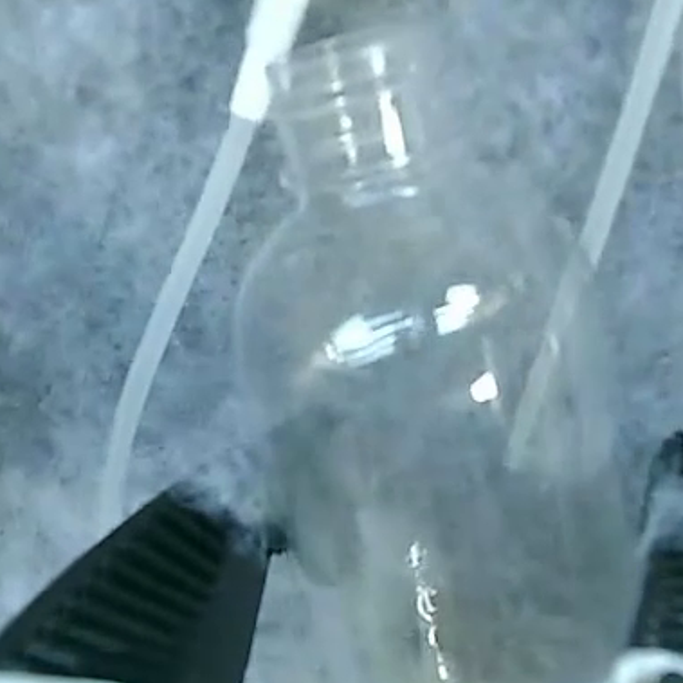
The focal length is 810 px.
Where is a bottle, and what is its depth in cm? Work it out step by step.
Location: (426, 251)
Edge pixels: (271, 436), (601, 354)
Size in the image = sqrt((601 - 271)**2 + (436 - 354)**2) = 340 px
True size ~ 4.7 cm
Depth = focal length * true size / size in the image = 810 * 4.7 / 340 = 11.2 cm
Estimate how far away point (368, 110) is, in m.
0.10
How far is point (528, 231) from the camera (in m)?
0.10
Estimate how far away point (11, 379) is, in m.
0.12
